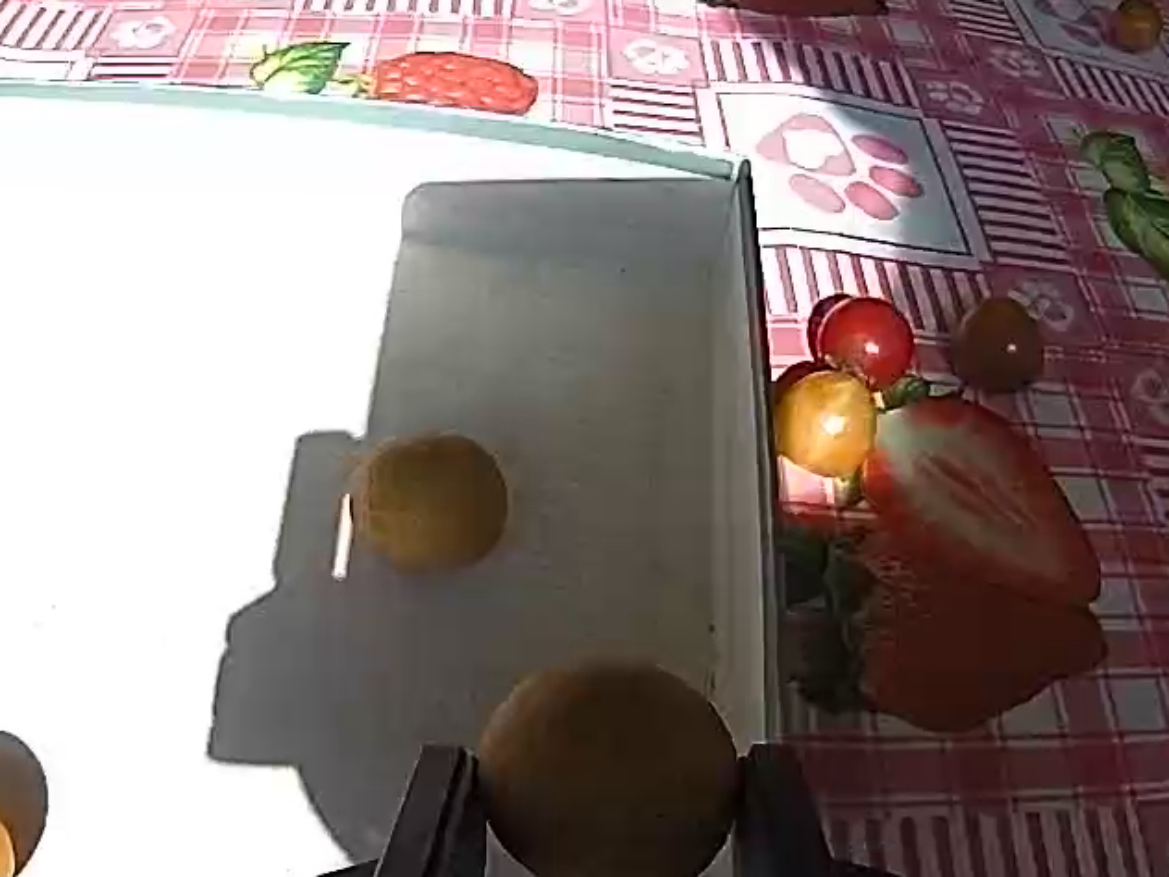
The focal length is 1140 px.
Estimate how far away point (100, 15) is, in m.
0.312
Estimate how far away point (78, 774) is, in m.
0.175
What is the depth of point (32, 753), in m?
0.175
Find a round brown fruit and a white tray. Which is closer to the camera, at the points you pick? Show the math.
Round brown fruit: at (613, 770), depth ≈ 11.3 cm
White tray: at (17, 444), depth ≈ 21.2 cm
Depths: 11.3 < 21.2
Answer: round brown fruit
